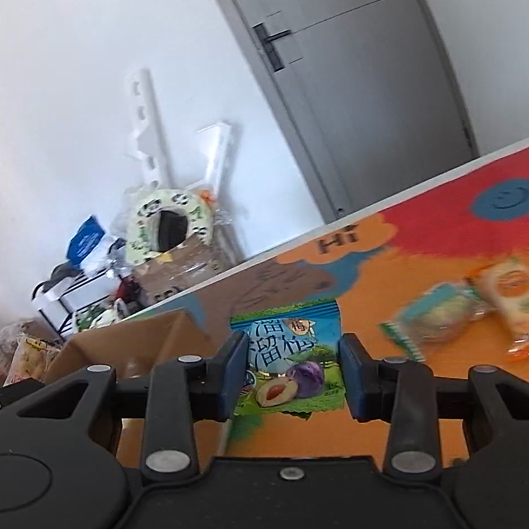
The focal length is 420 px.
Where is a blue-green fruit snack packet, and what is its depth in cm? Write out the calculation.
Location: (294, 374)
Endpoints: (284, 306), (290, 413)
Size in the image = √((290 - 284)² + (413 - 306)²) = 107 px
Real size ≈ 3.6 cm
Distance from the camera = focal length · real size / size in the image = 420 · 3.6 / 107 = 14.1 cm
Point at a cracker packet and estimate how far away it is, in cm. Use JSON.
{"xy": [508, 285], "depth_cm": 28.4}
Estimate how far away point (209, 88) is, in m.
1.737
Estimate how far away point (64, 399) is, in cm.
7.7
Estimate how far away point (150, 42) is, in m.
1.634
